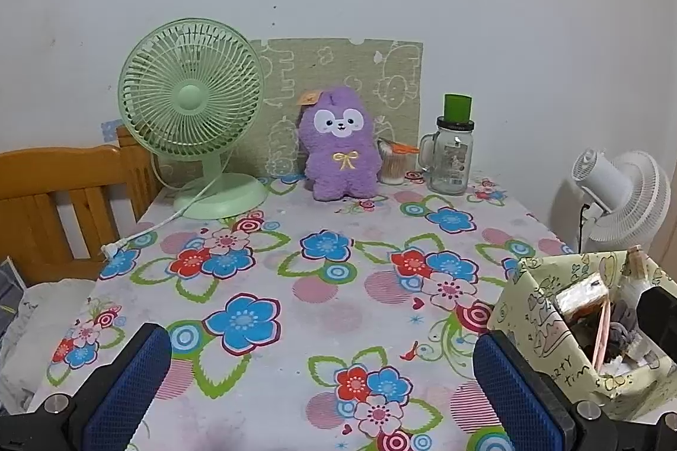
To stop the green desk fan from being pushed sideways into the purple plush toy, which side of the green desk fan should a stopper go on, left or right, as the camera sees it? right
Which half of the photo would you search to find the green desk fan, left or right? left
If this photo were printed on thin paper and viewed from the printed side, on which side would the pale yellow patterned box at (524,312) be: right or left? right
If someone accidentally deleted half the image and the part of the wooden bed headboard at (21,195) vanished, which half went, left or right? left
